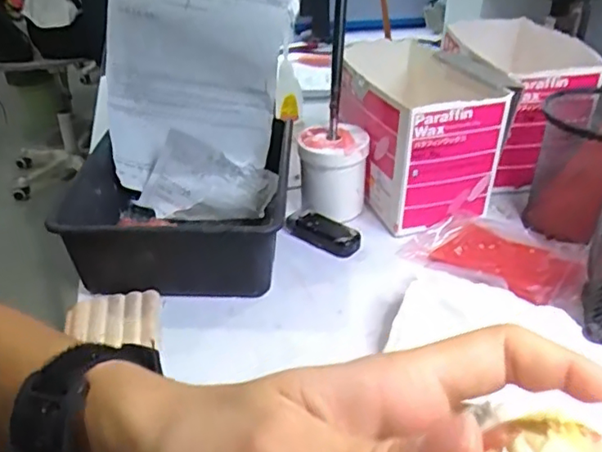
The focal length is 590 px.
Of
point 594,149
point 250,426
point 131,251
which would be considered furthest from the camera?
point 594,149

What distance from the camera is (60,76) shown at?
2210 mm

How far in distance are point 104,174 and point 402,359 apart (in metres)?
0.358

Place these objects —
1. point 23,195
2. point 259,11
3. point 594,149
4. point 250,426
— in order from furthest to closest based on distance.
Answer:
point 23,195, point 259,11, point 594,149, point 250,426

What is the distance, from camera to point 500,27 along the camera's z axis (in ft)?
1.970

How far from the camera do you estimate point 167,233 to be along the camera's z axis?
1.212 feet

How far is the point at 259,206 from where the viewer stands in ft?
1.591

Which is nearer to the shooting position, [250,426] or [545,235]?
[250,426]

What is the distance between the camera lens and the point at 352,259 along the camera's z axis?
0.451 metres

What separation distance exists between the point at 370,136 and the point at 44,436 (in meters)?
0.344

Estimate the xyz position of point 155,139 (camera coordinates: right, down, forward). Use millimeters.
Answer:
(-124, -74, 500)

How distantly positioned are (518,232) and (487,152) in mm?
66

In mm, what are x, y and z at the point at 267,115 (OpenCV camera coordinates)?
(-29, -94, 500)

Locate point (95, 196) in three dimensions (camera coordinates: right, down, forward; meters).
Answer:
(-0.160, -0.023, 0.451)

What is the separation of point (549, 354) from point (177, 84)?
42.1 centimetres

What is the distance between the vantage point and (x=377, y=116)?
47.9 cm

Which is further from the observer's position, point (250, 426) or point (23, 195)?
point (23, 195)

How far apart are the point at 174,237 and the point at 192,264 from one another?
0.093ft

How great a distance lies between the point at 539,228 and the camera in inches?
18.42

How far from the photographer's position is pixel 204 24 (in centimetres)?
49.4

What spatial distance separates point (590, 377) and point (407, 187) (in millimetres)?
289

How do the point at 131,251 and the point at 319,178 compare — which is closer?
the point at 131,251

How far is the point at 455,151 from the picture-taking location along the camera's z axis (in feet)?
1.452
